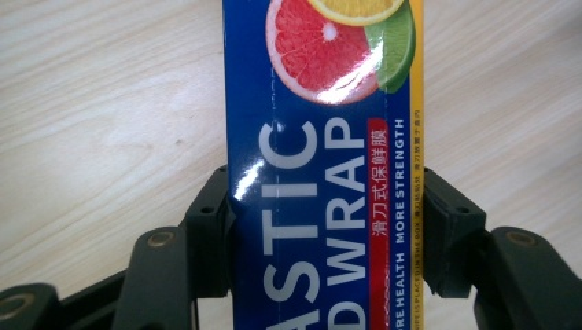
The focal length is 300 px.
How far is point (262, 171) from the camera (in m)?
0.081
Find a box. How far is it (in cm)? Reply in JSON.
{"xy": [324, 58], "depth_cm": 8.1}
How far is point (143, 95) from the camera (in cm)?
14.7
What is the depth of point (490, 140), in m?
0.185
